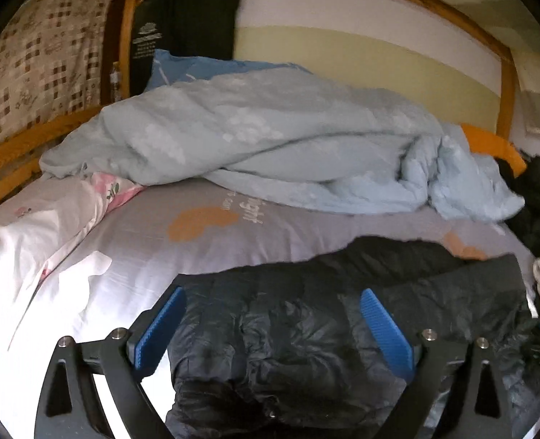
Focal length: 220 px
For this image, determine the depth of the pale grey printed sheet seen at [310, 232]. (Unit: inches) ~16.1 in
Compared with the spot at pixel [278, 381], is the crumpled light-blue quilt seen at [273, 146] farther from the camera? yes
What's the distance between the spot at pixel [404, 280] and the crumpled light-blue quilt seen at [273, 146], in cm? ~37.4 cm
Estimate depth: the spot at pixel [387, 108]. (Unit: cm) ~50.9 cm
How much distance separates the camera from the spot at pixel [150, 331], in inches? ~2.7 in
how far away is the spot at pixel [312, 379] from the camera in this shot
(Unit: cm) ~14.9 cm
